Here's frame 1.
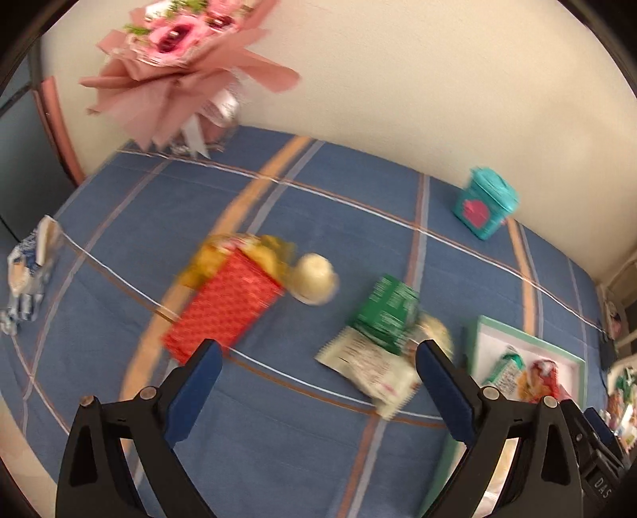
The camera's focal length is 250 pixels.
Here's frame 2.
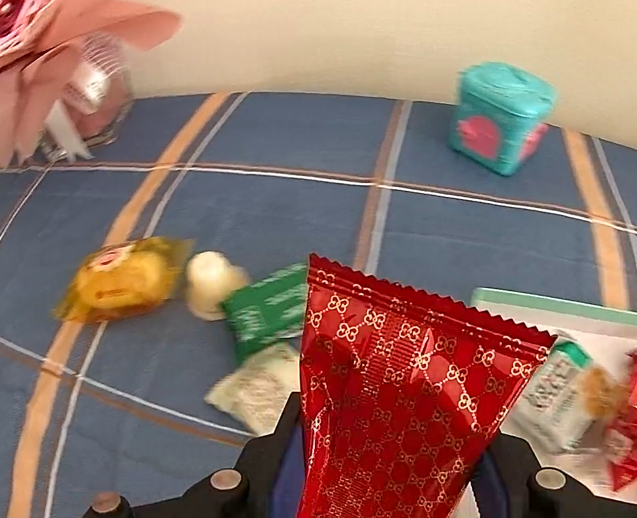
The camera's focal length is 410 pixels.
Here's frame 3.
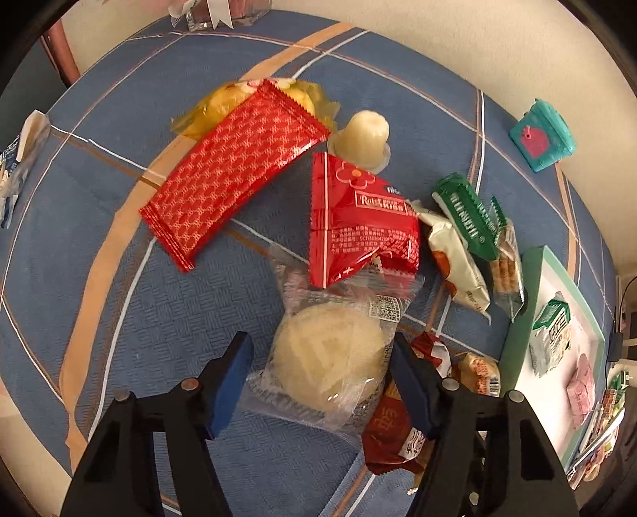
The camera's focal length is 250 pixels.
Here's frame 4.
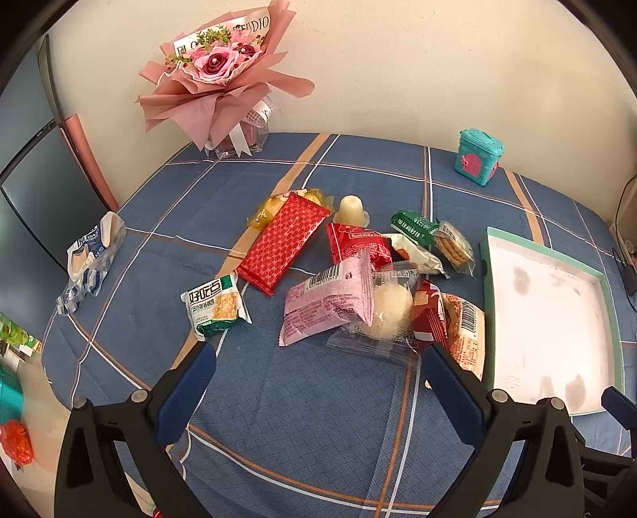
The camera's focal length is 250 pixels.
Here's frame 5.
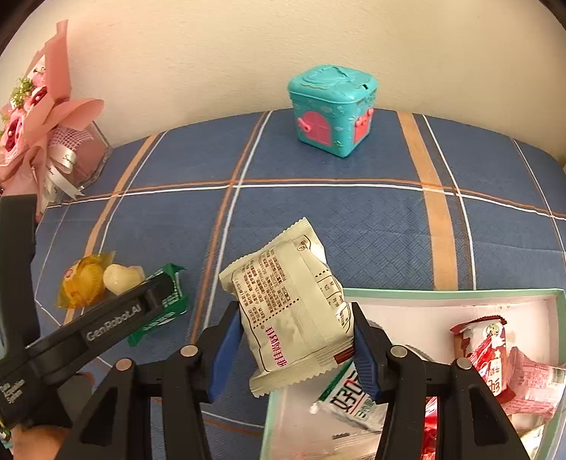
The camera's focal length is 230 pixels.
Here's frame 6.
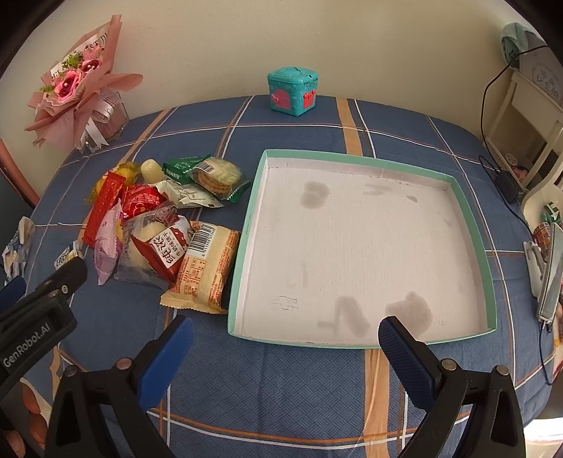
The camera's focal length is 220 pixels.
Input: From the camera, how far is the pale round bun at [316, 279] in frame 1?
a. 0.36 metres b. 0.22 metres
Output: b
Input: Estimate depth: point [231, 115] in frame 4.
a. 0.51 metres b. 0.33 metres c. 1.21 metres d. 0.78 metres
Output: b
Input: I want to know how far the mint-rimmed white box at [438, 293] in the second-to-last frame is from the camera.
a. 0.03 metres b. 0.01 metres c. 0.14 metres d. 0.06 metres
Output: c
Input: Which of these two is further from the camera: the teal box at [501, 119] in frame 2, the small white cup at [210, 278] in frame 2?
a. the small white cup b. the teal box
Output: b
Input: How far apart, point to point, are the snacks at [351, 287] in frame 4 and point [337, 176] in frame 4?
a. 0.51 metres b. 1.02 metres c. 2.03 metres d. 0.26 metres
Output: d
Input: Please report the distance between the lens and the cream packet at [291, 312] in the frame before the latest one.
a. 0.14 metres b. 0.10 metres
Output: b
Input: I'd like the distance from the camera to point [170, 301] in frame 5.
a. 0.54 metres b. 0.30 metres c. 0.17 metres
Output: c
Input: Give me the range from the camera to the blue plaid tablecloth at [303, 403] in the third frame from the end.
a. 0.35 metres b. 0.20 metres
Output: b
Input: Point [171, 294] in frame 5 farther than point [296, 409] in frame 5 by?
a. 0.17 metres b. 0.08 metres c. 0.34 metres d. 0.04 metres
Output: d
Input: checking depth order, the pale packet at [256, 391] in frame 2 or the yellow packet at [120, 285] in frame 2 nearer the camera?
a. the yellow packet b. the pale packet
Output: b
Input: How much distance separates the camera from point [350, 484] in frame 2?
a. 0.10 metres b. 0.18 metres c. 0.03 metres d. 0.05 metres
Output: a
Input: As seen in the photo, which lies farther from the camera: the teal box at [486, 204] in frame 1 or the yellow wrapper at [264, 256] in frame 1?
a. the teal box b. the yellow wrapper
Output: a
